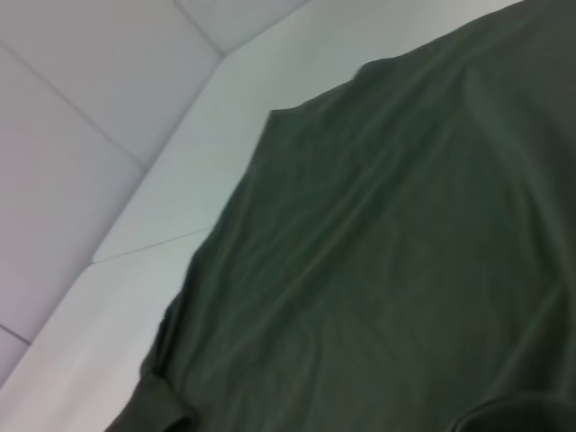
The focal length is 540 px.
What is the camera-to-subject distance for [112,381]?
1.985 feet

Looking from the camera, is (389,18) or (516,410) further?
(389,18)

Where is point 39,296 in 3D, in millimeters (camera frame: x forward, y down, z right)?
(937, 132, -432)

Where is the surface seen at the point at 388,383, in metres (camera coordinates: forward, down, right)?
(0.337, 0.101, 0.059)

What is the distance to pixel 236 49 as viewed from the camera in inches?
50.52

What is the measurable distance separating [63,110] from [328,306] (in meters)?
0.795

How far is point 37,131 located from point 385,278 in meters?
0.803

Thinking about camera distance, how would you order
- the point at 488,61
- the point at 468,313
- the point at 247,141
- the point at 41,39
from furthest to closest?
the point at 41,39 > the point at 247,141 > the point at 488,61 > the point at 468,313

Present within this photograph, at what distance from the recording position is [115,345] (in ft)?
2.179

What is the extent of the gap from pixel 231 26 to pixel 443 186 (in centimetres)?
92.9

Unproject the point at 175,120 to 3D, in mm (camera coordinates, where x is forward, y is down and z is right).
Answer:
(1195, -217, -258)

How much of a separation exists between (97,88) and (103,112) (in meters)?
0.048

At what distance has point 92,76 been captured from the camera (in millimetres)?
1071

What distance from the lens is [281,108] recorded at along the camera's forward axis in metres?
0.818

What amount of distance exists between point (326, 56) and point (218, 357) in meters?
0.529

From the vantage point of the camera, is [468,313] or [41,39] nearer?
[468,313]

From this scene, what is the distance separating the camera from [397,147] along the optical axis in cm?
51.6

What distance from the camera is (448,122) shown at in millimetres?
487

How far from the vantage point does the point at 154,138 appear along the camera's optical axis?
3.776ft

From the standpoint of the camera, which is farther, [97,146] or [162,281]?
[97,146]

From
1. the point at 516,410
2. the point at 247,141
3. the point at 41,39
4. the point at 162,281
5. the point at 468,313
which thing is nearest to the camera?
the point at 516,410

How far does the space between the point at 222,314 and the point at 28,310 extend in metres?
0.547

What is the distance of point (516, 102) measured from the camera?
0.440m
